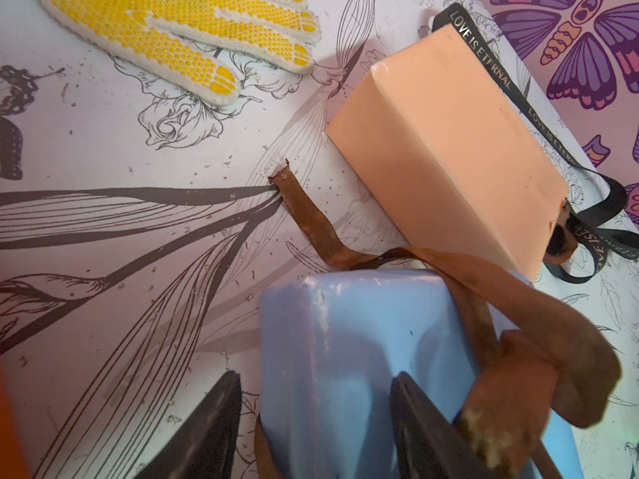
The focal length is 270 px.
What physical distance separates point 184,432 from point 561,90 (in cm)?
62.7

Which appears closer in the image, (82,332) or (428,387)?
(428,387)

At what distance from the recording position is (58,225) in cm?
13.3

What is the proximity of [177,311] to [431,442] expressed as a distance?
0.425 feet

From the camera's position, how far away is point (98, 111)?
153 millimetres

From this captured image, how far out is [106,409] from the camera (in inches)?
4.86

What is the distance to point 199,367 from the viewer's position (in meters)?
0.142

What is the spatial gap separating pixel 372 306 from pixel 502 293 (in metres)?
0.053

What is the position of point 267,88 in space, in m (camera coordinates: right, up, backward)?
(-0.040, 0.110, -0.206)

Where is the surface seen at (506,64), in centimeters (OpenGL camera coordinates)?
(27.4, 24.1, -39.2)

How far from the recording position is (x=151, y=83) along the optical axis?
0.170 m

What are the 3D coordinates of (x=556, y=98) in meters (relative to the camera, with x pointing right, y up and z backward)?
(0.394, 0.220, -0.445)

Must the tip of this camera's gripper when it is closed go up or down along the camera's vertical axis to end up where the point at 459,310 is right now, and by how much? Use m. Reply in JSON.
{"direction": "up", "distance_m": 0.020}

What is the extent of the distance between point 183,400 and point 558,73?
24.72 inches

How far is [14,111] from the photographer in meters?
0.137

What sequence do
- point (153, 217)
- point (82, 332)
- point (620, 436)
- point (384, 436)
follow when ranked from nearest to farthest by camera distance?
1. point (384, 436)
2. point (82, 332)
3. point (153, 217)
4. point (620, 436)

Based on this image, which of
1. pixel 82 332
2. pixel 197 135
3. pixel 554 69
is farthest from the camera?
pixel 554 69

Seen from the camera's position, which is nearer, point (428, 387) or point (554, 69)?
point (428, 387)

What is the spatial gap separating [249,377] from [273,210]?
3.79 inches

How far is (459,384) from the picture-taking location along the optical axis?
0.358 ft

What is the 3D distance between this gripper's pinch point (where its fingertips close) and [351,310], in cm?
2.8

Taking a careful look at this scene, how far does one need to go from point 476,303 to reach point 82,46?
25.2 centimetres

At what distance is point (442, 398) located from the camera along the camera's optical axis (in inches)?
4.11

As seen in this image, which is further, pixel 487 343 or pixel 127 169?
pixel 127 169

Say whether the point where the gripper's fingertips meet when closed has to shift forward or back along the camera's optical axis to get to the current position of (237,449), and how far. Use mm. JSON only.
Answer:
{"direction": "forward", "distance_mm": 45}

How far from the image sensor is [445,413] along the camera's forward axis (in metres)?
0.103

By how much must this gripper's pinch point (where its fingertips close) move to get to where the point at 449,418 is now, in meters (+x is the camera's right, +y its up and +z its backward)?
(0.050, -0.015, -0.007)
